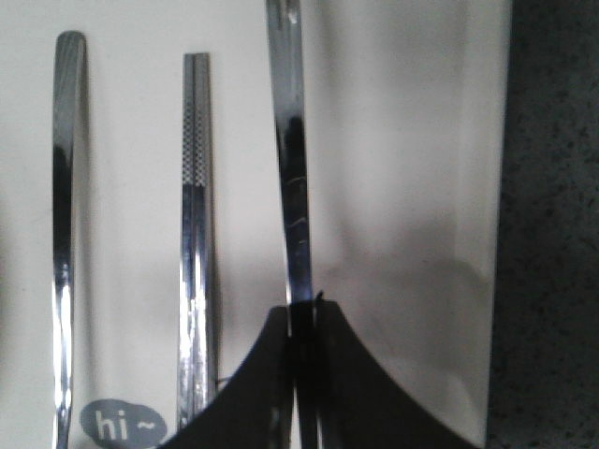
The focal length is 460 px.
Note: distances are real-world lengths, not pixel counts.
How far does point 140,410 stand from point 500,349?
11.7cm

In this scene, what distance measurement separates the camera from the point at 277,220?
14.4 cm

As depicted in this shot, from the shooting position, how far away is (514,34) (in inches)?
5.09

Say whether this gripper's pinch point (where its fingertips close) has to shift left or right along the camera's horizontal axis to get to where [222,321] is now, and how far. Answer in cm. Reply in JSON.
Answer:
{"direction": "left", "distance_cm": 2.7}

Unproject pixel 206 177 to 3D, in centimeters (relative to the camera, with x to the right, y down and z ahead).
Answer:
(-2.9, -1.2, 14.7)

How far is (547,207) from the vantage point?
13.0 cm

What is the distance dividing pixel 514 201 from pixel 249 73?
8.7cm

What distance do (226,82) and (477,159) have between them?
3.10 inches

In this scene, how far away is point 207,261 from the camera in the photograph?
148 millimetres

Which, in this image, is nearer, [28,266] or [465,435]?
[465,435]

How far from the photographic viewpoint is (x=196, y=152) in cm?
14.6

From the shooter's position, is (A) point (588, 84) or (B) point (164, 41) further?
(B) point (164, 41)

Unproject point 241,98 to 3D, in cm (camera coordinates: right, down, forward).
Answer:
(-1.7, -3.6, 14.4)

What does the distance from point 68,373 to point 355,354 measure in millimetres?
119

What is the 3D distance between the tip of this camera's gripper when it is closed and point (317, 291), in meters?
0.028

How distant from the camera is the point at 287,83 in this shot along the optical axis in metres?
0.119

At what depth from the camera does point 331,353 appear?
88 mm

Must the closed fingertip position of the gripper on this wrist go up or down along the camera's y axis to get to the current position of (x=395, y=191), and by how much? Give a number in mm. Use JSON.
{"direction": "up", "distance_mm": 39}

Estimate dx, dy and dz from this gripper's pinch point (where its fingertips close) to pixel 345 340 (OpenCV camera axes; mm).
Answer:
(7, -6, -23)

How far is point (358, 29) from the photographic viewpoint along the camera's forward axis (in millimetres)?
136

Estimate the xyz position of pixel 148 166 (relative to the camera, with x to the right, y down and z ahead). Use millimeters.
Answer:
(-48, -15, 151)

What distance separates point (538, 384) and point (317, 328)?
0.077m

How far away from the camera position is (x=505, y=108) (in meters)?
0.131

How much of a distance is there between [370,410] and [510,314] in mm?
82

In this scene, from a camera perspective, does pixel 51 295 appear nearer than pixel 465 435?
No
